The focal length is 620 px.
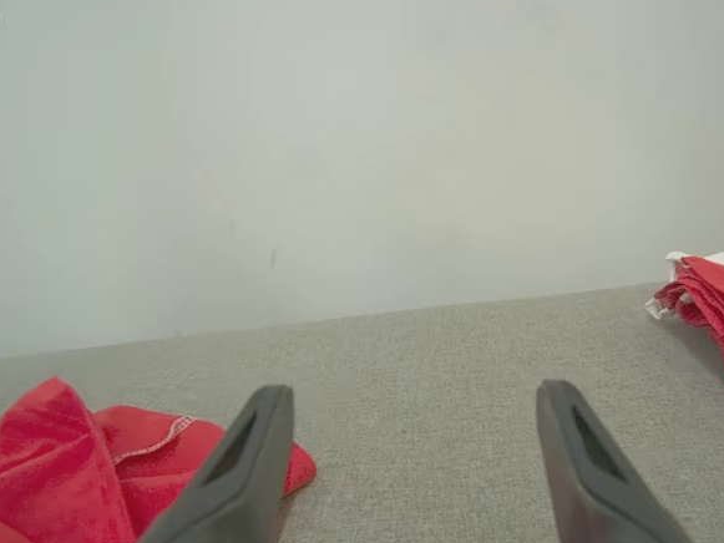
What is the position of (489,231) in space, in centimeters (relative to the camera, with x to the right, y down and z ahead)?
(12.4, -4.0, 60.1)

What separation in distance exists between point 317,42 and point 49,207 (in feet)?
0.993

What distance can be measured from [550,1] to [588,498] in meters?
0.545

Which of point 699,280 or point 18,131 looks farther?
point 18,131

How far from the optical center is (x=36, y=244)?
2.143ft

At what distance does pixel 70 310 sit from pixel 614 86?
1.898ft

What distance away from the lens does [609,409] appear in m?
0.280

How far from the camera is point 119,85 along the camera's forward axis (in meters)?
0.599

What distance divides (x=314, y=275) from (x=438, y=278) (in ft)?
0.409

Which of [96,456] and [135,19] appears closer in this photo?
[96,456]

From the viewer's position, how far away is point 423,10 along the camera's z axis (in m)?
0.555

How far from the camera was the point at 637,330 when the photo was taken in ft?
1.169

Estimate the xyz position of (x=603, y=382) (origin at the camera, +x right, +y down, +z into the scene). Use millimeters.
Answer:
(126, 57, 303)

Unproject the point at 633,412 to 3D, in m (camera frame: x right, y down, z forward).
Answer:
(0.130, 0.066, 0.273)

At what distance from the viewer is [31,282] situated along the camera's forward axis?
667mm

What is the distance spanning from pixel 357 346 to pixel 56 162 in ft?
1.279

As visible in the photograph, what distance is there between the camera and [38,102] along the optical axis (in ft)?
2.006

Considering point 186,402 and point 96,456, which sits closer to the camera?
point 96,456

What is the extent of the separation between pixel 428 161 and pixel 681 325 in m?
0.300

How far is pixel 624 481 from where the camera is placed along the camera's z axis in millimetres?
79

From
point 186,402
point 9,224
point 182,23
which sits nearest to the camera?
point 186,402

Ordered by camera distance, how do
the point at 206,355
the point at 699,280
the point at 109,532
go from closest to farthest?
the point at 109,532 → the point at 699,280 → the point at 206,355

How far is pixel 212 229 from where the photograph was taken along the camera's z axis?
0.630 metres
